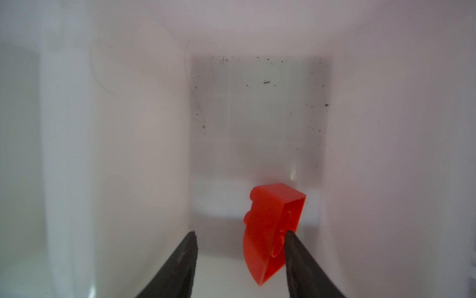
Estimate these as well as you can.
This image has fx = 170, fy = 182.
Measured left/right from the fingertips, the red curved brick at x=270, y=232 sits 0.018 m to the right.
